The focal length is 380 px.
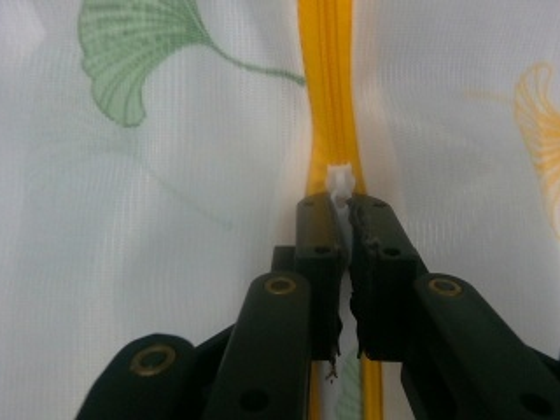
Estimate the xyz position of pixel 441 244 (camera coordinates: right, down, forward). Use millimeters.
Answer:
(44, 9, 100)

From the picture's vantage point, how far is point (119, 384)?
2.04 inches

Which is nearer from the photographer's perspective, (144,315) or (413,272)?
(413,272)

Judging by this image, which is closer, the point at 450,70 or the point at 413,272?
the point at 413,272

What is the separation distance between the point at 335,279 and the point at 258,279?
15 mm

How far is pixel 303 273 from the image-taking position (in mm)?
72

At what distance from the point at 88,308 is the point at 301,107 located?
0.08 metres

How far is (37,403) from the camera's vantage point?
0.337 feet

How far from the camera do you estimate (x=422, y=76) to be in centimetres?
9.8

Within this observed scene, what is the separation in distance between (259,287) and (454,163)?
0.07 meters

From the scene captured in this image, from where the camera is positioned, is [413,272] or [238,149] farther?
[238,149]

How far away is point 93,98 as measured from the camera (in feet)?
0.38

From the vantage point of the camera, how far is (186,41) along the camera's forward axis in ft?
0.39

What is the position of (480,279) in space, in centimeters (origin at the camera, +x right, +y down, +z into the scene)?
(5.4, 1.8, 9.8)

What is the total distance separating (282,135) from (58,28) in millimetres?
78

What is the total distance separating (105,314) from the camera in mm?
108

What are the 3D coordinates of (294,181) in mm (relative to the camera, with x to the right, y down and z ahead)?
(4, -7, 97)

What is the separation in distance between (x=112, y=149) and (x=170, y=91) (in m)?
0.02

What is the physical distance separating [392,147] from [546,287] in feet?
0.21

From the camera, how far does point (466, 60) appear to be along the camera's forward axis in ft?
0.33

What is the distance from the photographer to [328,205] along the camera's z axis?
0.296ft
